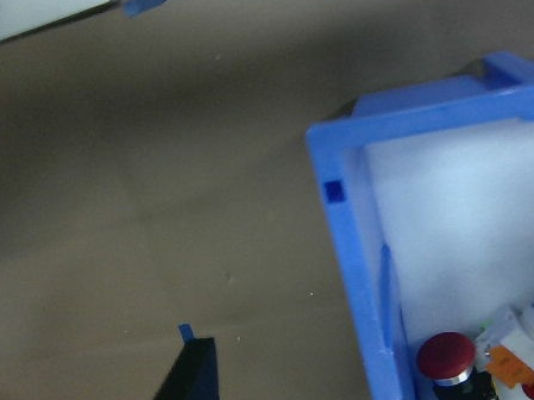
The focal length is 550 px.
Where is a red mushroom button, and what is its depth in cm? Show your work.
Pixel: (446, 357)
Edge pixels: (417, 365), (473, 346)
Apparent span = √((473 - 417)² + (365 - 346)²) = 59 px
Actual span ≈ 3.9 cm
Depth = focal length × actual span / apparent span = 550 × 3.9 / 59 = 36.4 cm
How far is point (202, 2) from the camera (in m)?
0.354
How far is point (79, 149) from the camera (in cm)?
39.3
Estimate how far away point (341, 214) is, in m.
0.232
